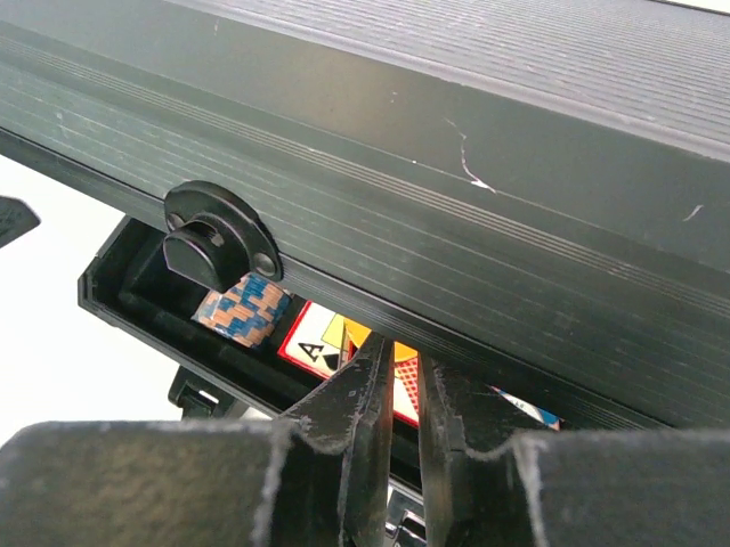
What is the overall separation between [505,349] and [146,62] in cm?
8.9

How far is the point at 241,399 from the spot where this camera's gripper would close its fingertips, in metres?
0.118

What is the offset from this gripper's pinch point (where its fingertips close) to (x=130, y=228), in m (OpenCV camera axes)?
(-0.144, -0.042, 0.141)

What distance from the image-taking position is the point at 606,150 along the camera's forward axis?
0.221 ft

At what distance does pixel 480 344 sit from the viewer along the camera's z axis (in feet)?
0.314

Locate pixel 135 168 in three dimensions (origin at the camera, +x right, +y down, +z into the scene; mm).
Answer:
(-54, -25, 122)

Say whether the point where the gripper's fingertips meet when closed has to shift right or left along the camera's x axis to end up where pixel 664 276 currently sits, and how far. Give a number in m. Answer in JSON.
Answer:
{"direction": "right", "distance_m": 0.032}

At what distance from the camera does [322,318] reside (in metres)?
0.259

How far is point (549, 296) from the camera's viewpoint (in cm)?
8.1

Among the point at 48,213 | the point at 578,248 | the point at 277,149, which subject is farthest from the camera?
the point at 48,213

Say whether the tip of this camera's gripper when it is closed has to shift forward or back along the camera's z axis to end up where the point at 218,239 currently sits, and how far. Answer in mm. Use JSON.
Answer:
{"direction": "back", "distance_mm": 39}

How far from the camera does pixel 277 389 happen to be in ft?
0.790

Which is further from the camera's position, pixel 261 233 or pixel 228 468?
pixel 261 233

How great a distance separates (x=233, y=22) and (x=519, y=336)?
0.247 feet

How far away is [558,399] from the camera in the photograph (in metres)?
0.092

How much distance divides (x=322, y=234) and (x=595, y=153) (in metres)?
0.055

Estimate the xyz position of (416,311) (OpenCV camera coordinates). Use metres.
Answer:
(0.011, 0.008, 0.100)

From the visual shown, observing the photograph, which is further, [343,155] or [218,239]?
[218,239]

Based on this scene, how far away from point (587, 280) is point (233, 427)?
6.2cm

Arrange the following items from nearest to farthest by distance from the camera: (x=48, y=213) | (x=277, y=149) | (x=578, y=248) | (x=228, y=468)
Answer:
(x=228, y=468) < (x=578, y=248) < (x=277, y=149) < (x=48, y=213)

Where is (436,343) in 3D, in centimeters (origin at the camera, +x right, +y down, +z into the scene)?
(1.5, 1.5, 10.2)

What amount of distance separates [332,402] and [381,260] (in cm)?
2.9

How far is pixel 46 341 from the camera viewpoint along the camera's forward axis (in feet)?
1.079

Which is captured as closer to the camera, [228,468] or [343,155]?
[228,468]

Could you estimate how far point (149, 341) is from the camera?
263 mm

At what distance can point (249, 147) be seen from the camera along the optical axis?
9.9cm

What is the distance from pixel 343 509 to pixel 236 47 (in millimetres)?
77
